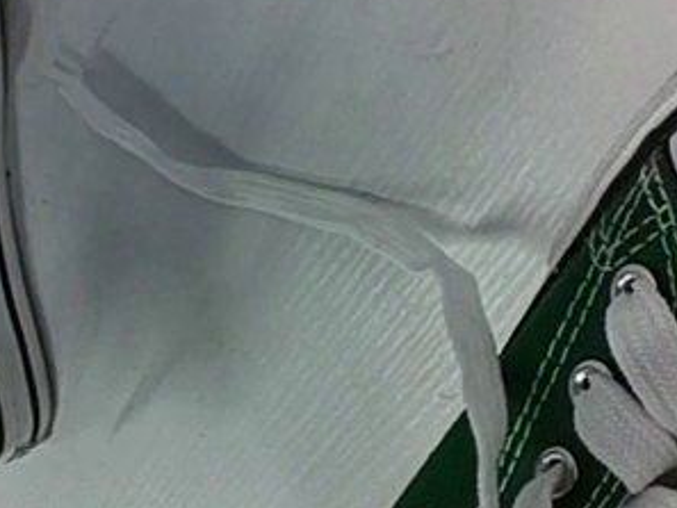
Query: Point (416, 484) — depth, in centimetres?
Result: 16.1 cm from the camera.
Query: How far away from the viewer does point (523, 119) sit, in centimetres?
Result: That's 17.4 cm.
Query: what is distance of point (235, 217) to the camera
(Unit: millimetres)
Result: I'd say 227 mm.
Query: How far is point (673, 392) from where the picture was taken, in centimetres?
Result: Roughly 11.4 cm.
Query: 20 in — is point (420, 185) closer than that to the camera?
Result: yes
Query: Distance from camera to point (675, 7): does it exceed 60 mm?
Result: yes
